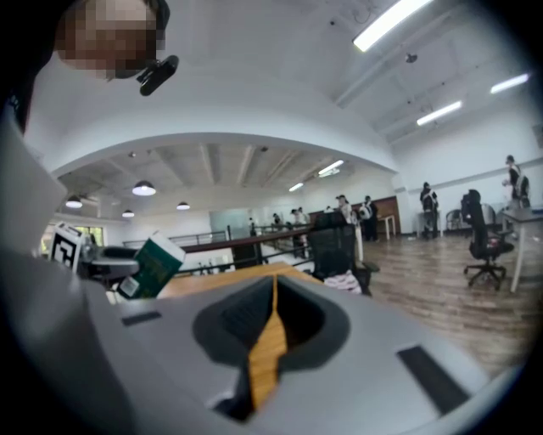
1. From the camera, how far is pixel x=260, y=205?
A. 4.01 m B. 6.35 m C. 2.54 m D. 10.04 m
B. 6.35 m
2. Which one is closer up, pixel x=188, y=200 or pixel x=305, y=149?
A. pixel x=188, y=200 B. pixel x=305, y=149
B. pixel x=305, y=149
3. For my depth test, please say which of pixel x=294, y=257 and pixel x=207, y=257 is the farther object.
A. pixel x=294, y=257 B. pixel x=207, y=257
B. pixel x=207, y=257
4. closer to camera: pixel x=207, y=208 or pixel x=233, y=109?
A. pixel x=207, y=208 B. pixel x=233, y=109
B. pixel x=233, y=109
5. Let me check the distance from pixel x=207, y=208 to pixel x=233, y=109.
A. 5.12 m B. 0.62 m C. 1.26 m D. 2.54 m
A. 5.12 m
